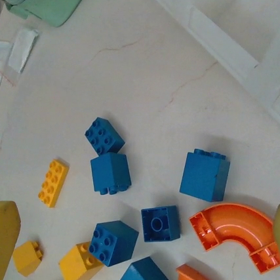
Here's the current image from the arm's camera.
In tool terms, how much left/right and up/down until the tool tip points at the orange arch at <236, 231>? A rough figure will do.
=> 8 centimetres right and 11 centimetres down
Determine if the end effector, advanced 10 centimetres along its pointing direction, would still be short of the yellow plate at <53, 183>. (yes/no)
=> yes
Advance the TCP 20 centimetres along its approach direction: would it remain short of the orange arch at <236, 231>? (yes/no)
=> no
